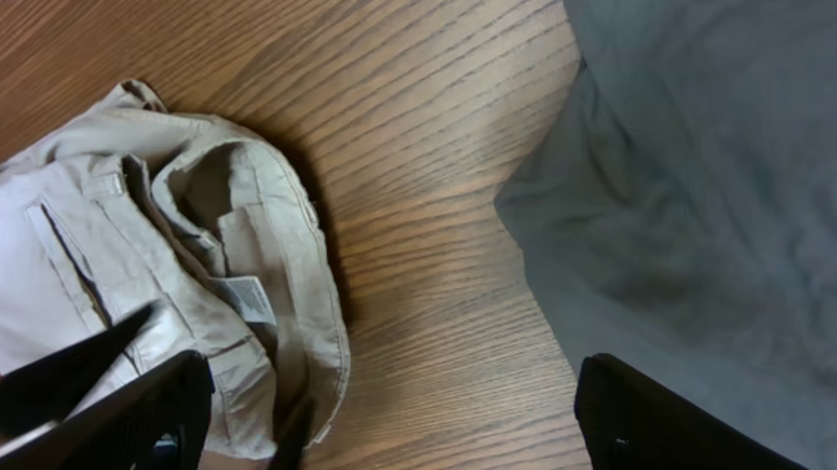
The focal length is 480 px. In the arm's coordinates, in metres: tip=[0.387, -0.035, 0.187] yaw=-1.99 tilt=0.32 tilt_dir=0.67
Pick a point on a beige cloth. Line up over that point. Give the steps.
Beige cloth: pixel (150, 209)
Going straight down, the gripper lands at: (490, 171)
Gap right in the image ≈ -0.191 m
Gap up in the image ≈ -0.024 m
Image right, in the arm's axes = (cos(yaw), sin(yaw)) = (cos(-1.99), sin(-1.99)) = (-0.407, -0.913)
Image up, in the arm's axes = (-sin(yaw), cos(yaw)) = (0.913, -0.407)
Move = gap right × image right + gap up × image up = -0.191 × (-0.407, -0.913) + (-0.024) × (0.913, -0.407) = (0.056, 0.184) m
New position = tip + move = (0.387, -0.035) + (0.056, 0.184) = (0.443, 0.149) m
Distance to move = √(0.056² + 0.184²) = 0.192 m
Lined up to begin with (within 0.02 m)? 0.192 ≥ 0.02, so no
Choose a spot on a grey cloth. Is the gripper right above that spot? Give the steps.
Grey cloth: pixel (685, 203)
Going straight down, the gripper lands at: (490, 171)
Gap right in the image ≈ 0.096 m
Gap up in the image ≈ -0.006 m
Image right, in the arm's axes = (cos(yaw), sin(yaw)) = (cos(-1.99), sin(-1.99)) = (-0.407, -0.913)
Image up, in the arm's axes = (-sin(yaw), cos(yaw)) = (0.913, -0.407)
Move = gap right × image right + gap up × image up = 0.096 × (-0.407, -0.913) + (-0.006) × (0.913, -0.407) = (-0.045, -0.085) m
New position = tip + move = (0.387, -0.035) + (-0.045, -0.085) = (0.342, -0.120) m
Distance to move = √((-0.045)² + (-0.085)²) = 0.096 m
Lined up (within 0.02 m)? 0.096 ≥ 0.02, so no
